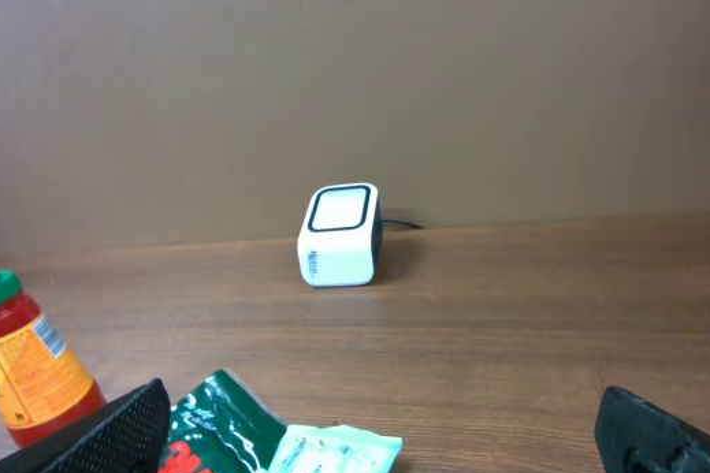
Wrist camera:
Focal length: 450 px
Query: Along the approach direction, how far must the gripper still advance to reach the sauce bottle located at column 41, row 387?
Result: 16.9 centimeters
Query: State whether the sauce bottle located at column 41, row 387 appears left or right of the gripper.
Result: Left
